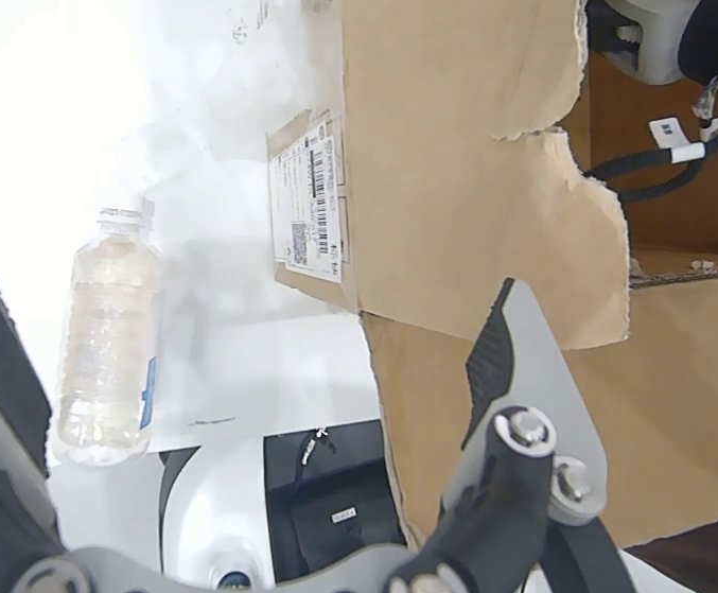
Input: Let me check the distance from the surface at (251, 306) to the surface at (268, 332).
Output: Looks like 2.6 cm.
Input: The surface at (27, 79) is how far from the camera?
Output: Close to 30.2 cm.
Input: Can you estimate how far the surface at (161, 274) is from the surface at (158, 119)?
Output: Best guess: 11.5 cm.
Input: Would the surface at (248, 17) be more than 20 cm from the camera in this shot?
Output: yes
